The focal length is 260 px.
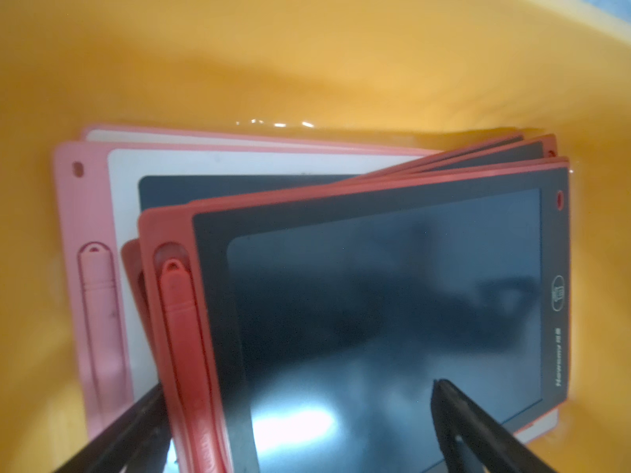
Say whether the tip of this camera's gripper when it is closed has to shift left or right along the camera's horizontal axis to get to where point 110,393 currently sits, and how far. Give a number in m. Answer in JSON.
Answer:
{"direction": "left", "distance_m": 0.073}

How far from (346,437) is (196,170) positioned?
0.396ft

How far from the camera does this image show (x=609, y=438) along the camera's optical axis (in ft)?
0.613

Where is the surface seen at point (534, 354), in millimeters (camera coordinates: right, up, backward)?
(133, -68, -165)

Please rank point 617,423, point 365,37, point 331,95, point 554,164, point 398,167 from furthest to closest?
point 617,423, point 554,164, point 398,167, point 331,95, point 365,37

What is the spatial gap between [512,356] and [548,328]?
36 millimetres

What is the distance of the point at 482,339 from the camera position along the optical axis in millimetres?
146

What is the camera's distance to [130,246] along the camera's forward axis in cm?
9.2

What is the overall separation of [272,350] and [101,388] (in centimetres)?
6.5

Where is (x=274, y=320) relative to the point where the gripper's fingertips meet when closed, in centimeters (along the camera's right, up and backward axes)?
(-1.2, 2.3, -0.2)

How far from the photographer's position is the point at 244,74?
99mm

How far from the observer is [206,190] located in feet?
0.347

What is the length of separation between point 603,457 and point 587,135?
0.201 m

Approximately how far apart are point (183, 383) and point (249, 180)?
0.074 metres

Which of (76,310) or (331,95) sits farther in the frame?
(331,95)

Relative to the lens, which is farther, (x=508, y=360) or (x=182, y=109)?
(x=508, y=360)

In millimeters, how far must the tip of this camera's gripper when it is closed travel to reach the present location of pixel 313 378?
10

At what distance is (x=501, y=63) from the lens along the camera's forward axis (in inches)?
4.22

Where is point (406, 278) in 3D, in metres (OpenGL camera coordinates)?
(0.041, -0.018, -0.123)

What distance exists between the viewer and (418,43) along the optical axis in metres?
0.094

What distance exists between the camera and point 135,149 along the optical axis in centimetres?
9.7

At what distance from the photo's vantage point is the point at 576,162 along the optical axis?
188mm

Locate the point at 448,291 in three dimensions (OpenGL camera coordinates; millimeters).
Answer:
(66, -26, -135)

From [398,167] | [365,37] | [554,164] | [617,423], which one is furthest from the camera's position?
[617,423]

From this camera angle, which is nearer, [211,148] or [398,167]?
[211,148]

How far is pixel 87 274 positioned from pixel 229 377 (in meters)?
0.061

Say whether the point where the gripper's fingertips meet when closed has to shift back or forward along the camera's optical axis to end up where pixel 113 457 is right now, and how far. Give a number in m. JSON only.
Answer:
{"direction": "back", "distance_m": 0.034}
